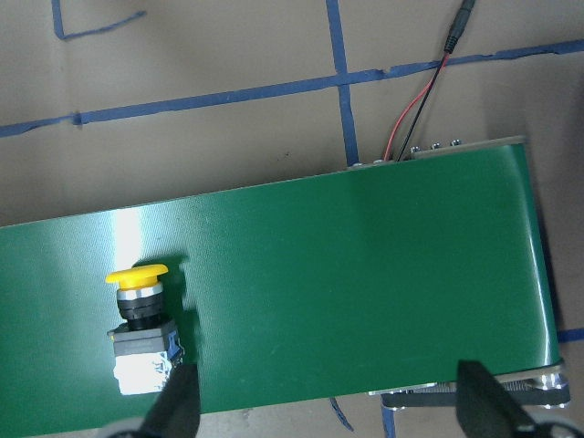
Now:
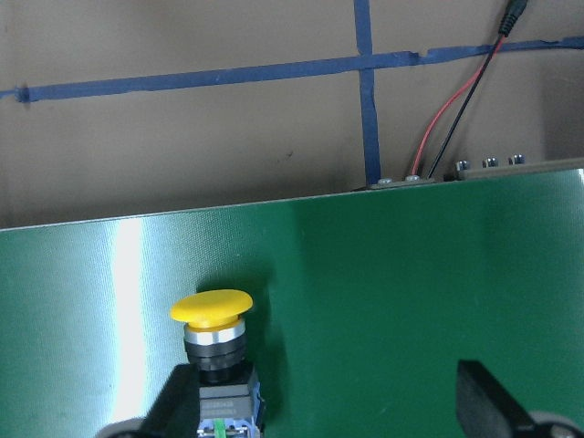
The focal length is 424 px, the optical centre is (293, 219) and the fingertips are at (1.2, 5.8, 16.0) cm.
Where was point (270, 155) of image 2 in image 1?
[271, 155]
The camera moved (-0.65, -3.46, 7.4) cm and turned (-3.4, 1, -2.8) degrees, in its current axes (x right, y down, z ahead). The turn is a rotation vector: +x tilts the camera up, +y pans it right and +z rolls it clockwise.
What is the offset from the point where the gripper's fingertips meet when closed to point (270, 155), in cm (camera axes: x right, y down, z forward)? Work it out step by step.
Match in image 1: (271, 155)
Lens distortion: small
Without the rotation = (271, 155) rotated by (3.4, -1, 2.8) degrees = (267, 128)
Shift in y = 128 - 155 = -27 px
Pixels from centre = 128 - 219 = -91 px
Depth = (focal length * move down - pixels from centre * move ahead) / shift = (424 * (-3.46) - (-91) * 7.4) / (-27) = (-1467.04 - (-673.4)) / (-27) = -793.64 / (-27) = 29.4 cm
Right of the camera = (x - centre x) * depth / focal length = (270 - 293) * 29.4 / 424 = -1.6 cm
Down from the camera = (y - centre y) * depth / focal length = (155 - 219) * 29.4 / 424 = -4.4 cm
Offset = (right, down, depth) - fingertips = (-1.6, -4.4, 29.4) - (1.2, 5.8, 16.0) = (-2.8, -10.2, 13.4) cm
Would closing now pinch that exact spot? no
